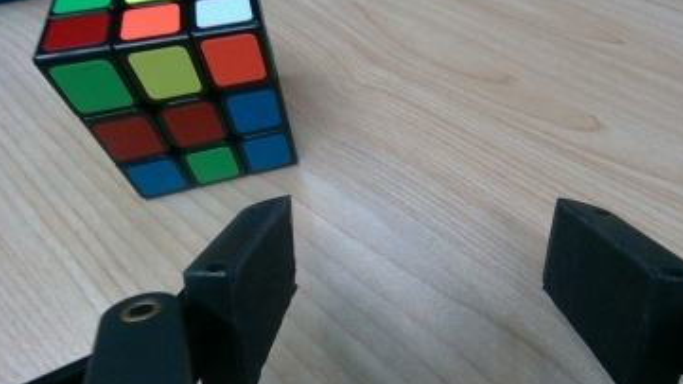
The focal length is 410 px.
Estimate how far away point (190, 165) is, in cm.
13.5
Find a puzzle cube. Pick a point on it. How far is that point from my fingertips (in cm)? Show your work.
Where the fingertips would meet: at (412, 231), depth ≈ 11.2 cm
Puzzle cube: at (154, 59), depth ≈ 10.5 cm
Forward = object depth - fingertip depth = 10.5 - 11.2 = -0.7 cm
Right of the fingertips ≈ -6.7 cm
Down from the fingertips ≈ -4.4 cm
Distance = sqrt(forward^2 + right^2 + down^2) = sqrt((-0.7)^2 + (-6.7)^2 + (-4.4)^2) = 8.0 cm
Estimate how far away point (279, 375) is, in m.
0.108
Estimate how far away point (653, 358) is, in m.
0.068
